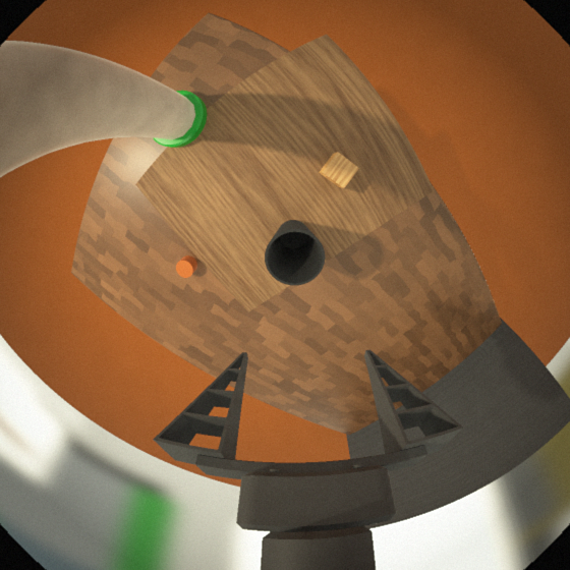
How far do you reckon the spot at pixel column 310, row 405 is from the block located at column 339, row 170, in inches? Reply in plain English. Answer: They're about 21.5 inches apart.
Looking at this photo, would you say the block located at column 339, row 170 is nearer to the camera than the cup located at column 294, row 254? (yes/no) Answer: yes
In this picture, how far from the camera is the spot at pixel column 422, row 183, in inches? Reply in plain English. Answer: 11.7 inches.
Guess how far the cylinder located at column 186, row 266 is from the lens. Use inches. Reply in plain English. Answer: 13.7 inches or so.
If I'm looking through this camera, how far away is the spot at pixel column 98, row 327, in inches? Reply in plain English. Answer: Its depth is about 54.8 inches.
Tell me if the spot at pixel column 455, row 125 is farther away than the spot at pixel column 379, row 178. (yes/no) Answer: yes
